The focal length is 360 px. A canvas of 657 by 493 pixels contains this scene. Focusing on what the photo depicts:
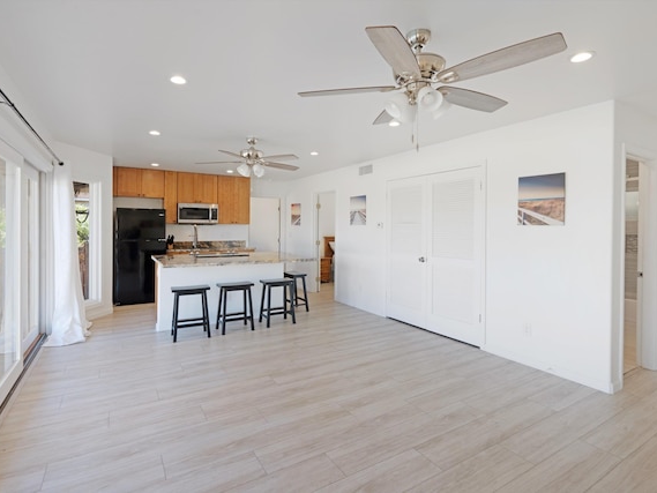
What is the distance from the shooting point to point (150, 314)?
5565 millimetres

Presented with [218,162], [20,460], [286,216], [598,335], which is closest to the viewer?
[20,460]

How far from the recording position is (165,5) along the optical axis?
178 cm

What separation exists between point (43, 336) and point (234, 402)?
3.12m

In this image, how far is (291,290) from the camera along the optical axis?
17.4 feet

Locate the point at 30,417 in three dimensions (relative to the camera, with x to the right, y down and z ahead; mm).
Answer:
(-2161, 1239, 2552)

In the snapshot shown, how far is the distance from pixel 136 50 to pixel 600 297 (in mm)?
4060

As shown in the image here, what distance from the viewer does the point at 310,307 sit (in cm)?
636

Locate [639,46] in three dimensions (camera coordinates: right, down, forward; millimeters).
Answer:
(1849, -1190, 2190)

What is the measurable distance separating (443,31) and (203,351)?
370cm

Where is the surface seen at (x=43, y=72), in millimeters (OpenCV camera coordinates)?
(-2075, -1267, 2562)

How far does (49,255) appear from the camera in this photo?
4356 millimetres

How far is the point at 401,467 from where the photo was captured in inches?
83.7

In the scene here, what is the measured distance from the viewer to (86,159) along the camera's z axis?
518cm

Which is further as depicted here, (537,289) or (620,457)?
(537,289)

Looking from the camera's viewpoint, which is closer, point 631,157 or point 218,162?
point 631,157

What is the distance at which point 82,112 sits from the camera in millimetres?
3468

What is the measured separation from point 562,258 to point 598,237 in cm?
34

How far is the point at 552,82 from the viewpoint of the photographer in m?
2.74

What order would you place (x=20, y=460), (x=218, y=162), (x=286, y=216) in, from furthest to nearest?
(x=286, y=216), (x=218, y=162), (x=20, y=460)

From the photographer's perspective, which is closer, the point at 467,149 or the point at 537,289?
the point at 537,289

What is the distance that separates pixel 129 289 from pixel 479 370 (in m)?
5.64

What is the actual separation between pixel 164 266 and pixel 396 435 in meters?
3.45
